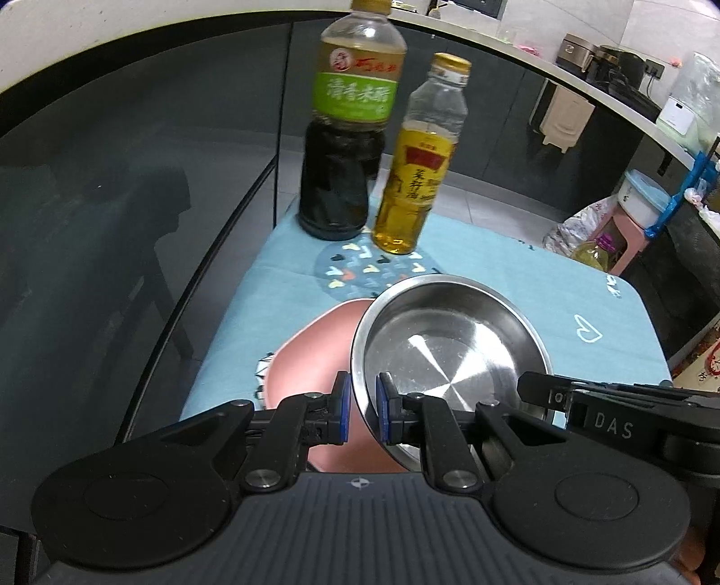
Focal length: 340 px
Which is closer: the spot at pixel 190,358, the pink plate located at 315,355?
pink plate located at 315,355
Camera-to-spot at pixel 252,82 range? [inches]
15.6
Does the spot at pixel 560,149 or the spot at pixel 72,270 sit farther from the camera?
spot at pixel 560,149
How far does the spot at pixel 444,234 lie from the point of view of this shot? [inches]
16.0
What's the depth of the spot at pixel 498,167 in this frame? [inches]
53.7
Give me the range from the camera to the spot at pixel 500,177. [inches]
55.3
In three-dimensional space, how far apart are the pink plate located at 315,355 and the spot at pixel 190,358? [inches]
10.9
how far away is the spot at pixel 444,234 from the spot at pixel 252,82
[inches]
13.8
